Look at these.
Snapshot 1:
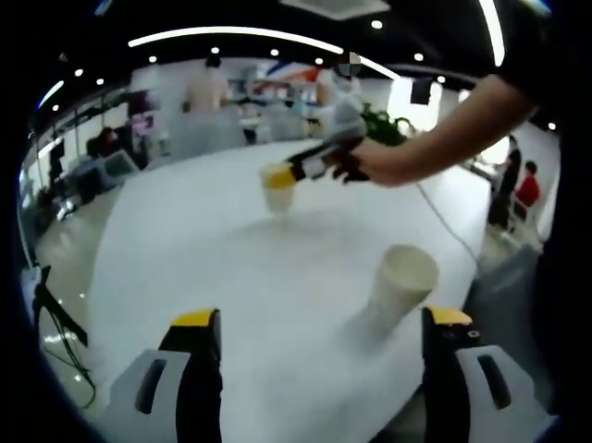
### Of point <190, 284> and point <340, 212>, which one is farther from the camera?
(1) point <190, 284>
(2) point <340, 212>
(2)

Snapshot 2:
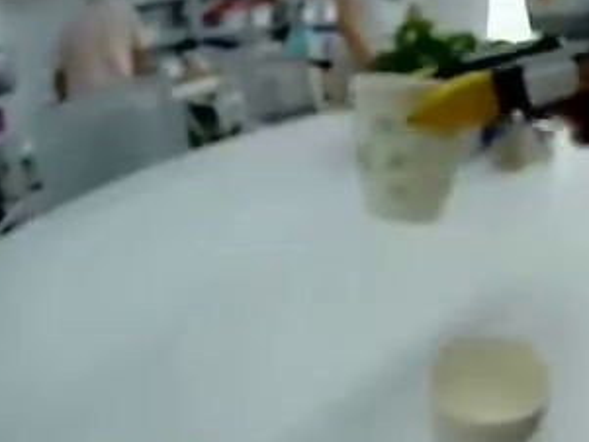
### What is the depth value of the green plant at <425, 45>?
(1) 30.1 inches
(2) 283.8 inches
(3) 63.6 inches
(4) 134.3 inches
(1)

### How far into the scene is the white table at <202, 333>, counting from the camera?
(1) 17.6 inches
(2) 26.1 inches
(1)

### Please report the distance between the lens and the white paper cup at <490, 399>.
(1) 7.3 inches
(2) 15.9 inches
(1)

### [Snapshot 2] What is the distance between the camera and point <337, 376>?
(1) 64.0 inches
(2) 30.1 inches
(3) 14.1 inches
(3)

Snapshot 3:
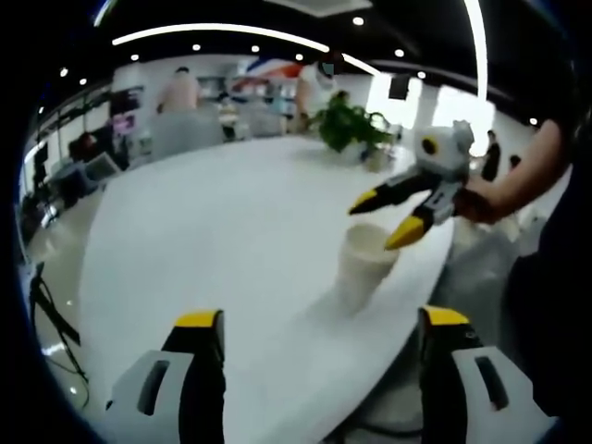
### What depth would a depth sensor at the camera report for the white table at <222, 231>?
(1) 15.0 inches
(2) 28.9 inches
(1)

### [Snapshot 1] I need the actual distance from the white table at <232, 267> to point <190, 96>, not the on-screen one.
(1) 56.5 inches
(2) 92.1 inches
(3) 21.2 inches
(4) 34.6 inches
(2)

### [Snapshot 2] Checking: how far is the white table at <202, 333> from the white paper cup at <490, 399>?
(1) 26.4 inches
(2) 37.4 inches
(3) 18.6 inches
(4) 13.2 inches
(4)

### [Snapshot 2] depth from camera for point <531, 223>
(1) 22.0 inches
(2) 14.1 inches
(1)

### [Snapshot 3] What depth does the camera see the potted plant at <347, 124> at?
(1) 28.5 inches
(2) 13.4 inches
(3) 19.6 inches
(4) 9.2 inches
(1)

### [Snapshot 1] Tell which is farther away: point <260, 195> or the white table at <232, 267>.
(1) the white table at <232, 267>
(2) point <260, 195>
(2)

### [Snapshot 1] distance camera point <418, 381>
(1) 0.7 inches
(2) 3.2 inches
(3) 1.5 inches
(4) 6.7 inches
(4)

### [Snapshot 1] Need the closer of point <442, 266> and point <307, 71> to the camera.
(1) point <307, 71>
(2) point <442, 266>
(2)

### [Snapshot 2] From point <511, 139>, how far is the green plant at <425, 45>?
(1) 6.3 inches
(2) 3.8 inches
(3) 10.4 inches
(3)

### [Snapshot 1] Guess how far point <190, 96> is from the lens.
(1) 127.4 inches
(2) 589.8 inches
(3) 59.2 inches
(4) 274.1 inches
(3)

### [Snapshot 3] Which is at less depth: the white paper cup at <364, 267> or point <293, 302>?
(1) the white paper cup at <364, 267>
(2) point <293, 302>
(1)

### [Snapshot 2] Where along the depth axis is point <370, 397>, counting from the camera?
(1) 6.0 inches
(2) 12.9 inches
(2)

